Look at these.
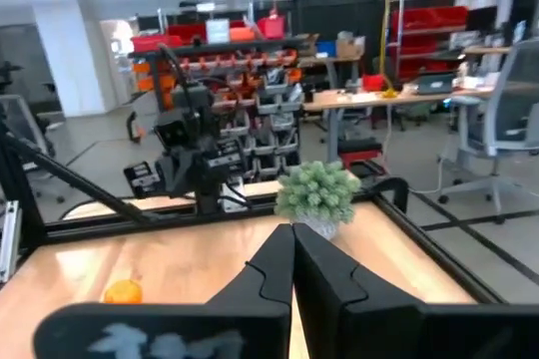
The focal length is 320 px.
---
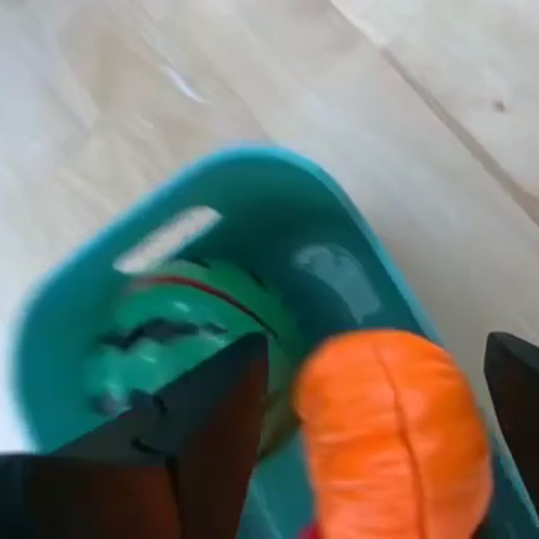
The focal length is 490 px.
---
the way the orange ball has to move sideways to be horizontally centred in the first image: right.
